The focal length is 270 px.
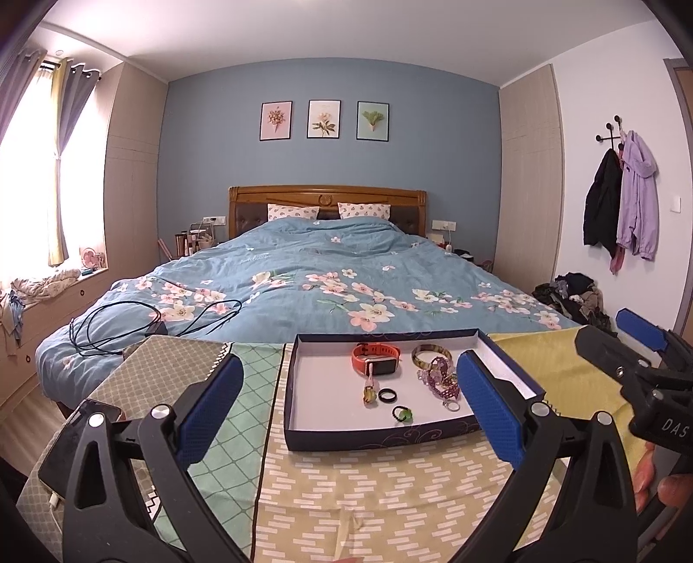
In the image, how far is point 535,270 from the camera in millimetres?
1898

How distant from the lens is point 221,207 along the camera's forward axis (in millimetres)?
2316

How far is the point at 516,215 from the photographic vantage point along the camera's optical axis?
2.142 m

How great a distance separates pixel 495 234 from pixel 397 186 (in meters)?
1.181

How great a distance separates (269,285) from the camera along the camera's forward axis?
821mm

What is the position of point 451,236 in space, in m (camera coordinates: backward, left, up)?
(-2.494, -1.017, 0.425)

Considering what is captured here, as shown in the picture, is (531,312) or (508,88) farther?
(508,88)

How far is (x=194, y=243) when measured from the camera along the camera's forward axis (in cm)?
216.8

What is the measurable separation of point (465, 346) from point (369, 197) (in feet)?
6.708

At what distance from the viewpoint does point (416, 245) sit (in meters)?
1.899

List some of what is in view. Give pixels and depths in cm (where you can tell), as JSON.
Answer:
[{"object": "blue floral duvet", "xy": [329, 277]}, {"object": "black ring", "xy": [386, 394]}, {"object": "gold bangle", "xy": [425, 352]}, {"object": "orange watch", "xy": [375, 363], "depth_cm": 32.9}, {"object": "dark blue tray", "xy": [381, 435], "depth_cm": 21.2}, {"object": "phone", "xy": [74, 446]}]

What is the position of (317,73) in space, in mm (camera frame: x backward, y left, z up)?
(-2002, 307, 1980)

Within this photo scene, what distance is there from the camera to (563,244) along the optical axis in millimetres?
1553

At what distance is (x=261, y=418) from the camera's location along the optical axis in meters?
0.248

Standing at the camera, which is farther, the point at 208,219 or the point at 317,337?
the point at 208,219

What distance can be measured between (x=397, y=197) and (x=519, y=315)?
1.767 metres

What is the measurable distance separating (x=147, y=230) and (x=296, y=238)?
5.826ft

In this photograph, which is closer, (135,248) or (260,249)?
(260,249)
